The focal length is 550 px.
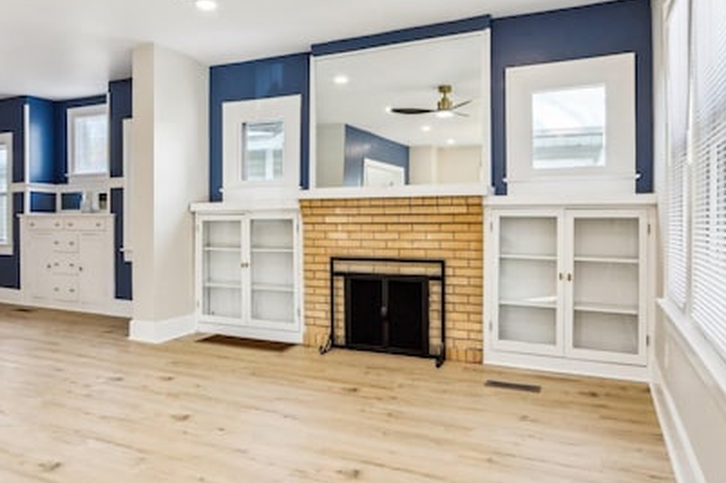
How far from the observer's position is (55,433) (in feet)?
9.58

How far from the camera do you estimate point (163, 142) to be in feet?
16.7

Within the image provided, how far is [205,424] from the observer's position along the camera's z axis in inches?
123

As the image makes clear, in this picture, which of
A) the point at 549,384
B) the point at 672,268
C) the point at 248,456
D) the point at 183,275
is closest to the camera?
the point at 248,456

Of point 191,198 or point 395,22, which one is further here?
point 191,198

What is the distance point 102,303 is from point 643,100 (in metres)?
6.00

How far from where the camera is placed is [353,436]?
301 cm

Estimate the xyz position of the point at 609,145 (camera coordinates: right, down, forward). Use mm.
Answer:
(1837, -731, 4346)

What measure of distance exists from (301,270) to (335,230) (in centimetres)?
53

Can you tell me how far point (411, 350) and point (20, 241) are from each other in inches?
220

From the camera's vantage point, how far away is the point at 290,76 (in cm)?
536

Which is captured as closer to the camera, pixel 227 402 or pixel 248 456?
pixel 248 456

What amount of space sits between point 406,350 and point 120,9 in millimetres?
3591

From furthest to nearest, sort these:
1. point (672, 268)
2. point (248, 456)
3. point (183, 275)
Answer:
point (183, 275)
point (672, 268)
point (248, 456)

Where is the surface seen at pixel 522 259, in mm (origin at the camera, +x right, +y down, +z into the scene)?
(1254, 138, 4578)

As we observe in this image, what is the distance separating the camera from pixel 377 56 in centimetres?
490

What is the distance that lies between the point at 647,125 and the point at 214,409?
3.64m

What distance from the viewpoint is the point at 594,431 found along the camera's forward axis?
319 cm

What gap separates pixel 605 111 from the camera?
4.34m

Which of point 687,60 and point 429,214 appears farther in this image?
point 429,214

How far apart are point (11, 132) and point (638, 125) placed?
24.1 ft

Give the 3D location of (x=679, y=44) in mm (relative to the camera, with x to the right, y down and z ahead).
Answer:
(1638, -1034, 3018)

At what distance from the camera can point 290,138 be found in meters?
5.34
